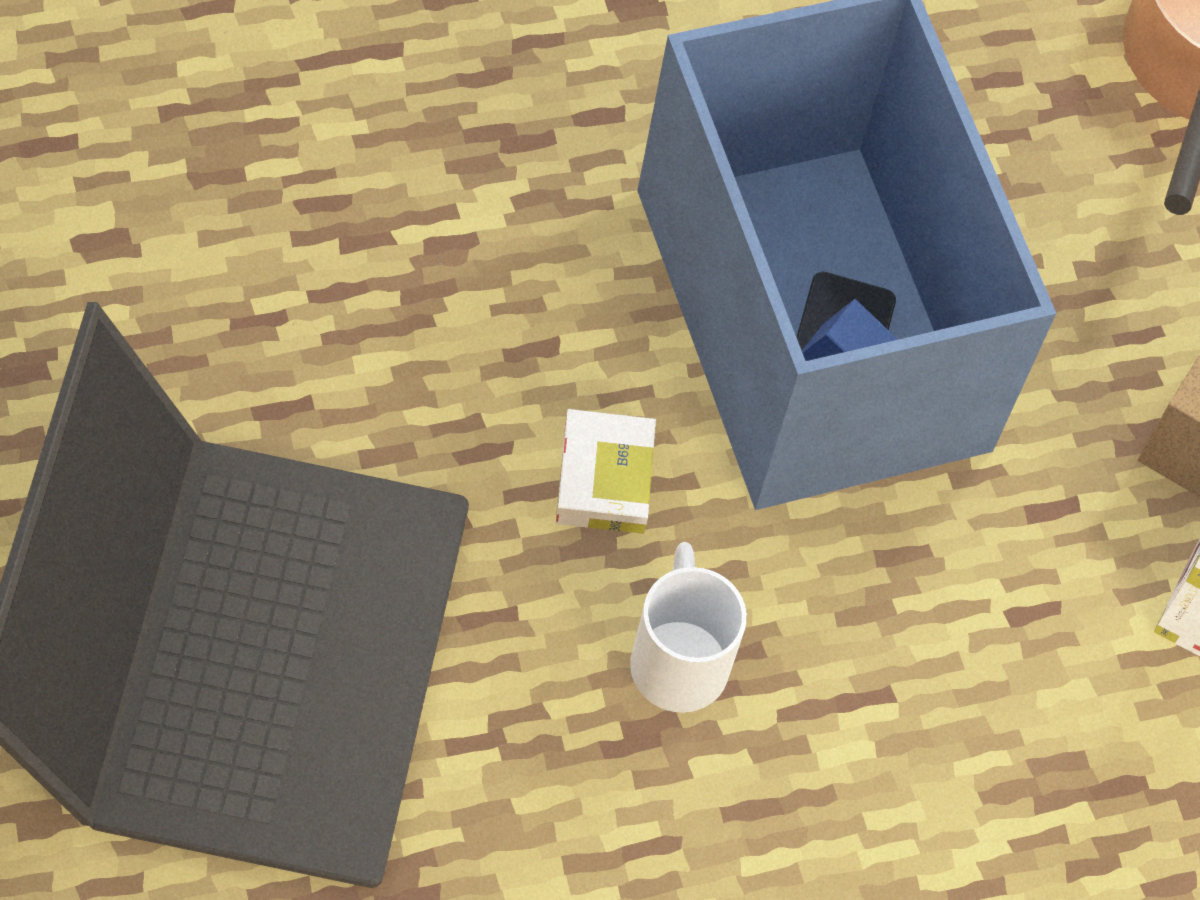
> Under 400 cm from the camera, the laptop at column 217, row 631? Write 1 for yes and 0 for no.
1
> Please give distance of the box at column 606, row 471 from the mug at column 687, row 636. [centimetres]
14 cm
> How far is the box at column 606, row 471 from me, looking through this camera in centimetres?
230 cm
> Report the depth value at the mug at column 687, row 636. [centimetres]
227 cm
